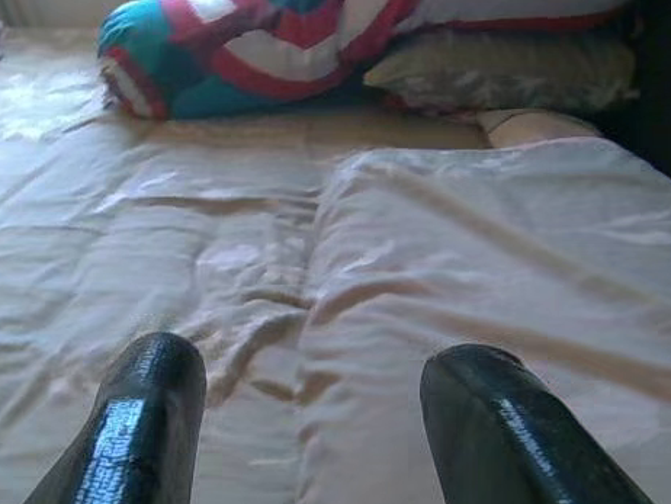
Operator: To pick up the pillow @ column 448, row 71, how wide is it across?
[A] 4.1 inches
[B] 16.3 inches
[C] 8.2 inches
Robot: A
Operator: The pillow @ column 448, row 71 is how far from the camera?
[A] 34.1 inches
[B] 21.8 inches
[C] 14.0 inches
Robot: A
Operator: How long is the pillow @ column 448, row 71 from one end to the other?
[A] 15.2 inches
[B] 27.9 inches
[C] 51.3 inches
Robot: A
